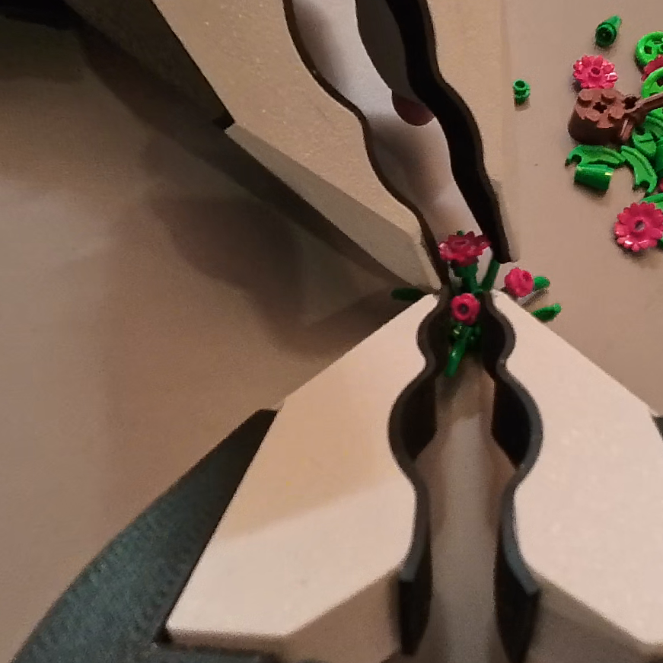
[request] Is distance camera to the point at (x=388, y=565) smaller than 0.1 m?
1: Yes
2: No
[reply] 1
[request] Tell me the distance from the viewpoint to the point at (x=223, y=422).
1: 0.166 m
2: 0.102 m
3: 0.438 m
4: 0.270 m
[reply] 1
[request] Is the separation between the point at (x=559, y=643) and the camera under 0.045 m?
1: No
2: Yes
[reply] 1
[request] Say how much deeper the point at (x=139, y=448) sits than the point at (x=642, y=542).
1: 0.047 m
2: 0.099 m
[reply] 2
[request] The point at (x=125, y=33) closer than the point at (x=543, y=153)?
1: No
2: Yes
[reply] 2
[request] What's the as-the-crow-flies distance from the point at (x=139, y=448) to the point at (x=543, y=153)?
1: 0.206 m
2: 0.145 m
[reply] 2
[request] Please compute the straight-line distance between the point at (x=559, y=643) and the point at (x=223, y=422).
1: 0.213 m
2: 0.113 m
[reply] 2
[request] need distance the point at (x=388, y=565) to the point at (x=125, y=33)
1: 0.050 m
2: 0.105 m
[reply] 2
